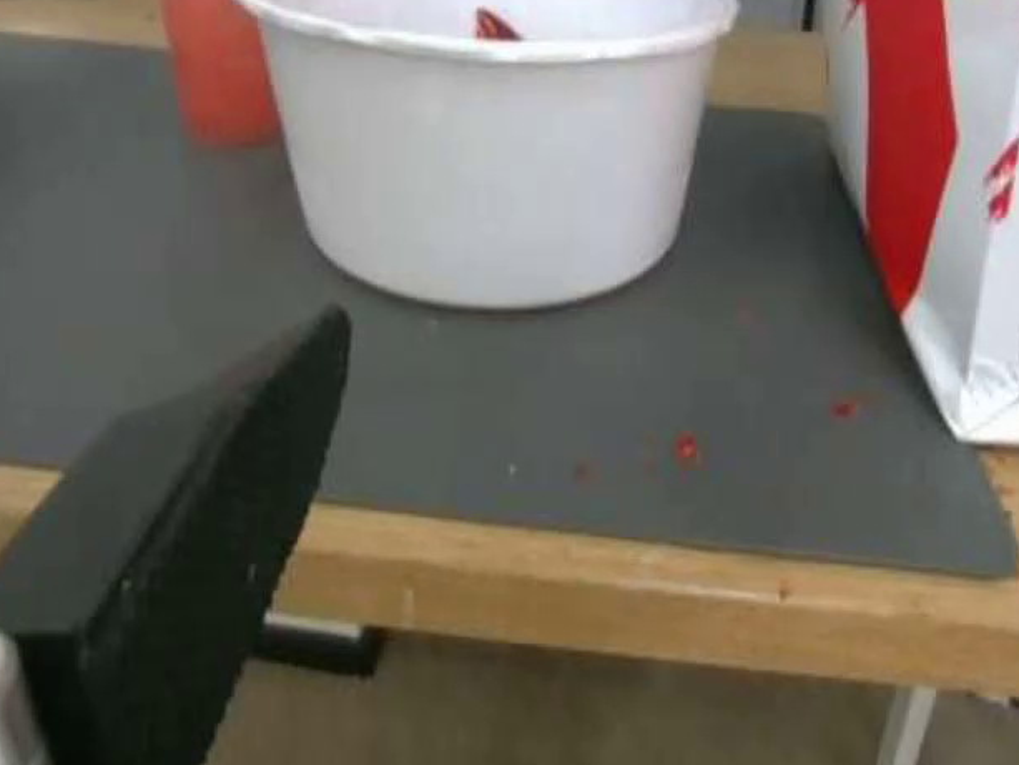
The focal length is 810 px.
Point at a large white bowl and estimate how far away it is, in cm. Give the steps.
Position in the image: (476, 173)
Edge pixels: (277, 100), (695, 138)
Size in the image = √((695 − 277)² + (138 − 100)²) = 420 px
Physical size ≈ 18.2 cm
Distance from the camera = focal length × physical size / size in the image = 810 × 18.2 / 420 = 35.1 cm
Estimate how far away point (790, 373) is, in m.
0.344
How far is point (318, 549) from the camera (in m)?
0.251
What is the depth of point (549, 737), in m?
1.212
